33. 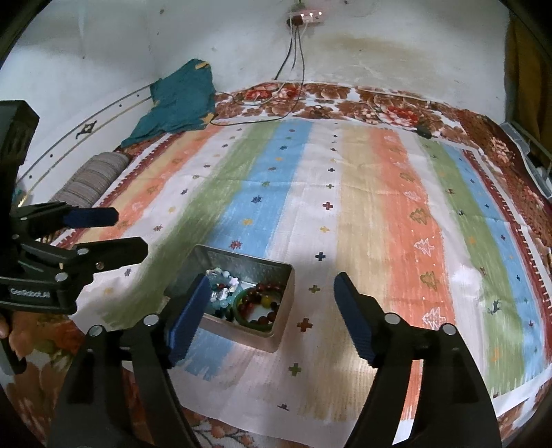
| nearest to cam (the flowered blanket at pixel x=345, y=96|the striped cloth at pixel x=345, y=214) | the striped cloth |
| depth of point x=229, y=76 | 0.94 metres |
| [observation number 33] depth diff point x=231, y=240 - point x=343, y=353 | 0.15 metres |
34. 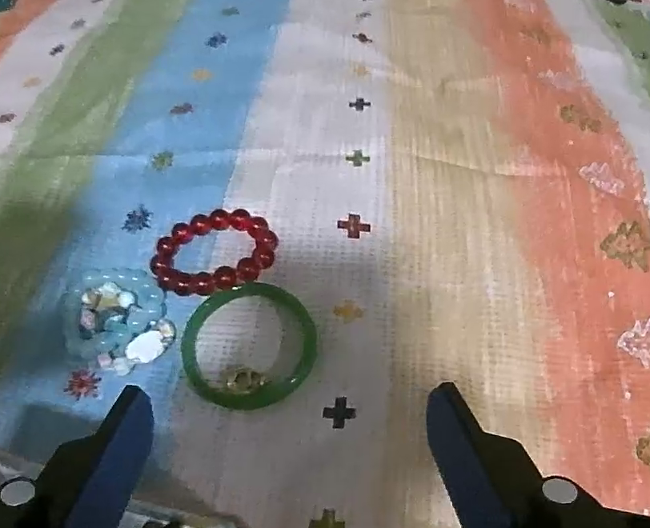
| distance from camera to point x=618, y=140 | 0.36 metres |
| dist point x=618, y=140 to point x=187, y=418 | 0.39 metres |
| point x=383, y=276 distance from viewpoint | 0.28 metres |
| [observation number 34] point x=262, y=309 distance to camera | 0.27 metres |
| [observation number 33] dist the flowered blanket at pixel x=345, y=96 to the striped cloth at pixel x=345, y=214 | 0.72 metres |
